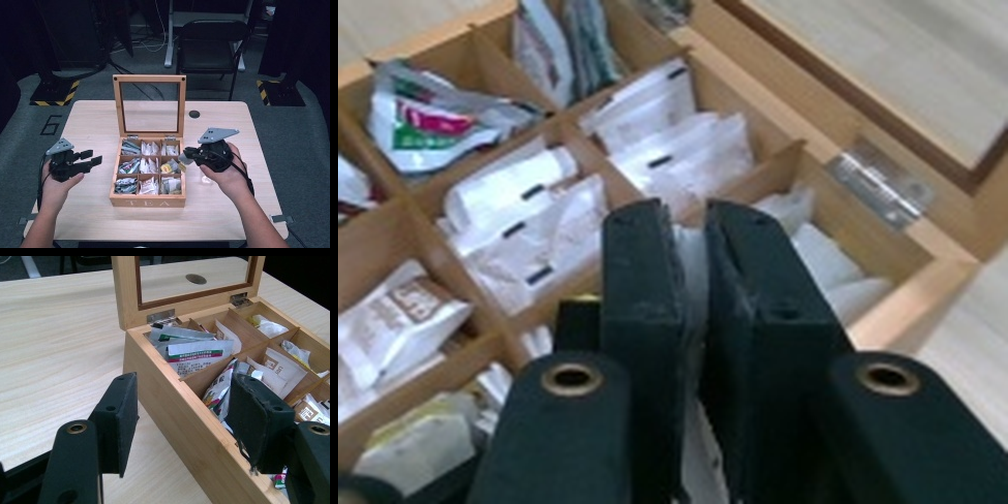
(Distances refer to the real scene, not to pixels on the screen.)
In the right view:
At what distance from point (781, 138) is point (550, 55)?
0.10 metres

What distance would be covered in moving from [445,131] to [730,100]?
0.398ft

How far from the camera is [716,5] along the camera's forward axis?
32.2 cm

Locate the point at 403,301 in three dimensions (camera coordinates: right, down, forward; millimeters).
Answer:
(-99, 18, 267)

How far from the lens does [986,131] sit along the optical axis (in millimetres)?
269

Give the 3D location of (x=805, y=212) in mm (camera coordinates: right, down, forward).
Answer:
(53, -16, 303)

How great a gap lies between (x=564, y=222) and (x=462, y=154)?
0.05 meters

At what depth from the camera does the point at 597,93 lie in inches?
11.89

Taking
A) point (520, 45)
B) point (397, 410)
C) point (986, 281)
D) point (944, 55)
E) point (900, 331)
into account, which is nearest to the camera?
point (397, 410)

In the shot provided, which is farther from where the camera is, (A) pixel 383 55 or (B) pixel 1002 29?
(A) pixel 383 55

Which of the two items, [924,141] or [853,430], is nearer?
[853,430]

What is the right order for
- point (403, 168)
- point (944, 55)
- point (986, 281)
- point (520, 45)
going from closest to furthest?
point (944, 55) → point (403, 168) → point (520, 45) → point (986, 281)

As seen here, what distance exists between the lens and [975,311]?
1.145 ft

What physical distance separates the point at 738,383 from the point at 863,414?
1.8 cm

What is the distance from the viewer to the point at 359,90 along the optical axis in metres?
0.30

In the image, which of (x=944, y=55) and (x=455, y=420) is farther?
(x=944, y=55)

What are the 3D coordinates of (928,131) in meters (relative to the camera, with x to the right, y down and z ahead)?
(0.095, -0.046, 0.282)

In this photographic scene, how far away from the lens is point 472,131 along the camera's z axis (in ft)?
0.97

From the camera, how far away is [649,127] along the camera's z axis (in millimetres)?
319

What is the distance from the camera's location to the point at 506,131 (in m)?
0.29

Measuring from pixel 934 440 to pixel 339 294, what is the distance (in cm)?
26.3

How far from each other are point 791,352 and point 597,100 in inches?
9.44

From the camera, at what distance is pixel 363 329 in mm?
272
